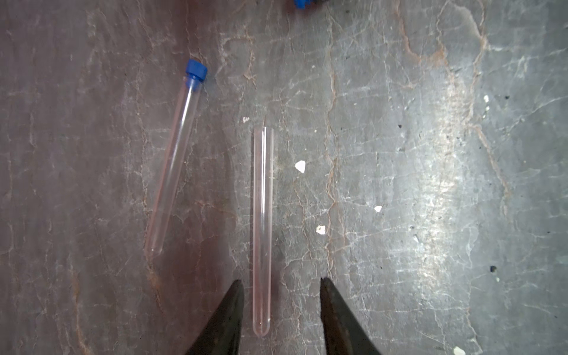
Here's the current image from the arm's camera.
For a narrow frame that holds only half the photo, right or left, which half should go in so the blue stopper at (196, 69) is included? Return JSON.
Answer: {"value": "left"}
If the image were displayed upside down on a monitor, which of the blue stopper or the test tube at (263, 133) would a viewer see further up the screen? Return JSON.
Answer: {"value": "the test tube"}
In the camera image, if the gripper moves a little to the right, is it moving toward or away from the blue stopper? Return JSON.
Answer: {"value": "away from"}
